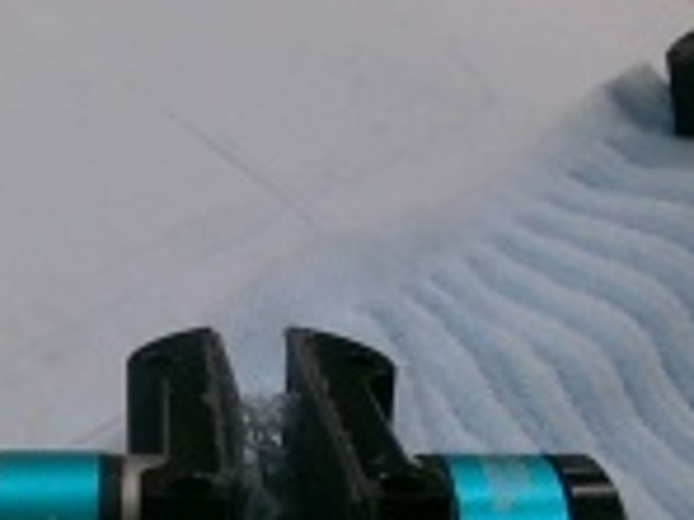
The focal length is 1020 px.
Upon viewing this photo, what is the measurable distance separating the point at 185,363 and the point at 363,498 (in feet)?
0.092

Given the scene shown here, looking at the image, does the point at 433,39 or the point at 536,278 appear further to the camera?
the point at 433,39

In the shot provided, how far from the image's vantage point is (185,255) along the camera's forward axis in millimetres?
247

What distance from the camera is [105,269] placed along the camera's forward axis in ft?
0.763

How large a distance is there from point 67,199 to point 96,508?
0.591ft

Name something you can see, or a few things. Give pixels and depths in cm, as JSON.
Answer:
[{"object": "towel", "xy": [654, 372], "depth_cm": 23.8}]

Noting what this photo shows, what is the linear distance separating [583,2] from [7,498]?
1.550 ft

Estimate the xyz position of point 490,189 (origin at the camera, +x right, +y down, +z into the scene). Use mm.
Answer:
(42, -21, 330)

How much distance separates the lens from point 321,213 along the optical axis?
284mm

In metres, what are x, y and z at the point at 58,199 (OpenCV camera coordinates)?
(-0.071, -0.015, 0.246)

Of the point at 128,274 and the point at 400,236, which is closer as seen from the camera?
the point at 128,274

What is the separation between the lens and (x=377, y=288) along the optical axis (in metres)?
0.252

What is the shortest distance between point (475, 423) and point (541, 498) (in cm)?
12.7

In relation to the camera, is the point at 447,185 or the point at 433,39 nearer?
the point at 447,185

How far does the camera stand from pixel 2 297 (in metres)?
0.212

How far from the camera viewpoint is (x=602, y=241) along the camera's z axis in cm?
26.7

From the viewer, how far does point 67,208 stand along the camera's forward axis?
0.246m

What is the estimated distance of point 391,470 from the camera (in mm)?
82
